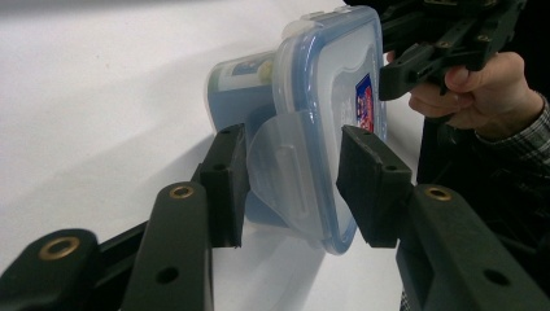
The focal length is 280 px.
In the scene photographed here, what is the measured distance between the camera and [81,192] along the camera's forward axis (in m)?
0.105

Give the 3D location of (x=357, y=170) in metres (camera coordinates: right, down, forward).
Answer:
(0.026, 0.005, 0.090)

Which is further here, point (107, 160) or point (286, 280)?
point (286, 280)

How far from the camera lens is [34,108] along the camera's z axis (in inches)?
4.34

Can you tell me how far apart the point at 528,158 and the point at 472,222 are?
31.7 centimetres

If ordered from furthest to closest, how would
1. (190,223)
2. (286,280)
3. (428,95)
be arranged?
1. (428,95)
2. (286,280)
3. (190,223)

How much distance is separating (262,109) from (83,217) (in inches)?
3.03

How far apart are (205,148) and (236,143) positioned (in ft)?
0.199

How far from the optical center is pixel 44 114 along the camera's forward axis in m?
0.112

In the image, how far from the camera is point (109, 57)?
143mm

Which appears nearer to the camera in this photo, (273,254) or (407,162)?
(273,254)

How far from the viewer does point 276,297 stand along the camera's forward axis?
0.131m

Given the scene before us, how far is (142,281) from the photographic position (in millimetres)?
48

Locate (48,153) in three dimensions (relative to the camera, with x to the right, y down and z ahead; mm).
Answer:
(-86, -1, 105)

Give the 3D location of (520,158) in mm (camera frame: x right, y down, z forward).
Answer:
(259, 3, 295)

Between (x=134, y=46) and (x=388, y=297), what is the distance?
8.42 inches

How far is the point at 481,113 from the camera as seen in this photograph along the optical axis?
260 mm

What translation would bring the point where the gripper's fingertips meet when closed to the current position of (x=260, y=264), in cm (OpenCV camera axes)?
(-1.7, 5.0, 2.3)

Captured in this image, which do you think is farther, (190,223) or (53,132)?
(53,132)

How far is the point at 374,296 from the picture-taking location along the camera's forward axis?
0.552ft

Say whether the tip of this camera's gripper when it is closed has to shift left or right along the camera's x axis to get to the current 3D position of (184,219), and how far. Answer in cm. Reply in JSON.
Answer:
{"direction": "left", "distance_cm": 3.0}

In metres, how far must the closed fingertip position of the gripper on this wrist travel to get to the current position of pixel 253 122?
0.025

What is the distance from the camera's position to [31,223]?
0.092 metres

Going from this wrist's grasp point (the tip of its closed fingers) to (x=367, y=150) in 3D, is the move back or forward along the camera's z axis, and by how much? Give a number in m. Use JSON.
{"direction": "back", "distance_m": 0.026}

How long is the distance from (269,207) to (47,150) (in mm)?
92

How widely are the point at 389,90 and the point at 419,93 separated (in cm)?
9.6

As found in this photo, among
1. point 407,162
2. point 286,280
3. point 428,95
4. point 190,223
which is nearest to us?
point 190,223
